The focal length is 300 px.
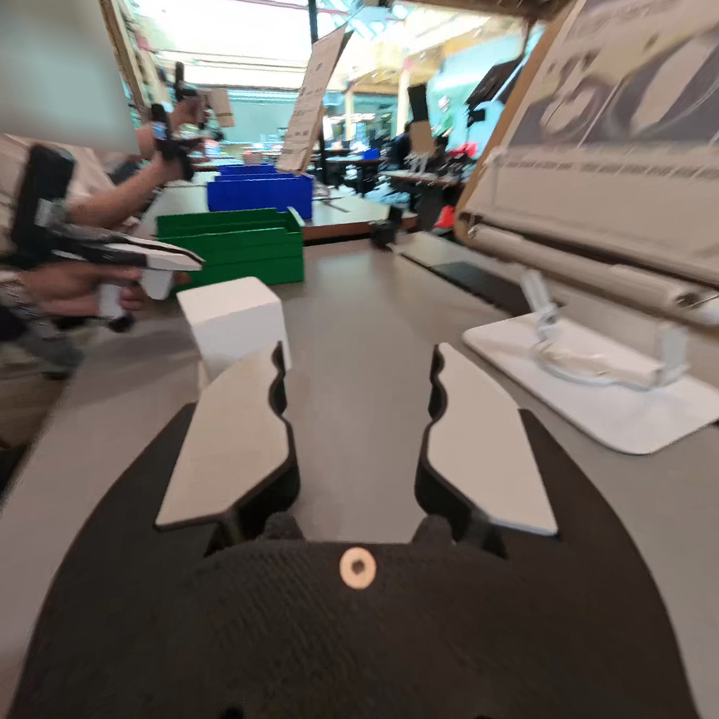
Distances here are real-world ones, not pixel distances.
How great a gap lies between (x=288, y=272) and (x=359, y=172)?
4.189 metres

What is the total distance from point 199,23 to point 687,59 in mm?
7158

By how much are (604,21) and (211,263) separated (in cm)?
54.3

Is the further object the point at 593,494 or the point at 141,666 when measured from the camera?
the point at 593,494

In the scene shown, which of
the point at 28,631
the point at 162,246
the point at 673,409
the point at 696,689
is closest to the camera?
the point at 696,689

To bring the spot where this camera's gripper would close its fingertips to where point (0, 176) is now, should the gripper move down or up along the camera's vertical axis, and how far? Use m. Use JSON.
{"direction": "up", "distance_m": 0.405}

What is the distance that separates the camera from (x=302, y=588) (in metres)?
0.048

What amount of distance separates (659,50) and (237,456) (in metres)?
0.373

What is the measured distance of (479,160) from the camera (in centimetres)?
35.4

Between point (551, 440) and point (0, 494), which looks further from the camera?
point (0, 494)

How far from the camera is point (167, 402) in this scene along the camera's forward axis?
1.045 ft

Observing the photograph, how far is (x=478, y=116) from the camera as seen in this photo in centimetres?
173.0

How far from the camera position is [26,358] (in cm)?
158.7

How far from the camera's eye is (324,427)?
11.31 inches

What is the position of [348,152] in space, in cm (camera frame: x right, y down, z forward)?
(-16.9, -326.8, 476.4)

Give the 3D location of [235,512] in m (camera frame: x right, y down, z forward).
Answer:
(-0.026, 0.032, 0.062)

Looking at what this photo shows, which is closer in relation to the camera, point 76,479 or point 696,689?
point 696,689

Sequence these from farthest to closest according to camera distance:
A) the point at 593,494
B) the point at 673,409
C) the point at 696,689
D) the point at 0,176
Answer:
the point at 0,176 > the point at 673,409 > the point at 696,689 > the point at 593,494

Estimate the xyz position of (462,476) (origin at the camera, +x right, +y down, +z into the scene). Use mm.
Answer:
(24, 27, 71)

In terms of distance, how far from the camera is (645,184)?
0.208m

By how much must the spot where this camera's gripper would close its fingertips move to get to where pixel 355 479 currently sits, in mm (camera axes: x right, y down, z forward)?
(-3, 103, 96)

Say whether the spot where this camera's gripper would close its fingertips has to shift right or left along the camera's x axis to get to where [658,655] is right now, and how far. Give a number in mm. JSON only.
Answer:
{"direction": "right", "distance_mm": 45}

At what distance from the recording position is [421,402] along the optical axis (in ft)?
1.023

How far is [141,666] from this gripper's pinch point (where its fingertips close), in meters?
0.119

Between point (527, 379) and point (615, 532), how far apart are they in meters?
0.303

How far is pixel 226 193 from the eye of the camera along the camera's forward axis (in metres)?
0.787

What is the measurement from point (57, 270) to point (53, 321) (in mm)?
79
